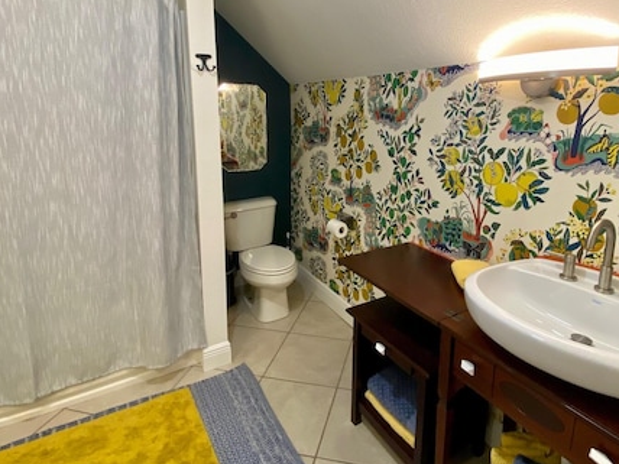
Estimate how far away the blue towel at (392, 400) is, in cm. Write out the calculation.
Edges: (367, 381), (416, 430)
Actual size: about 27.4 cm
Size in pixels = sqrt((416 - 367)^2 + (430 - 381)^2) = 69 px
Focal length: about 360 px
Depth = focal length * actual size / size in pixels = 360 * 27.4 / 69 = 143.0 cm
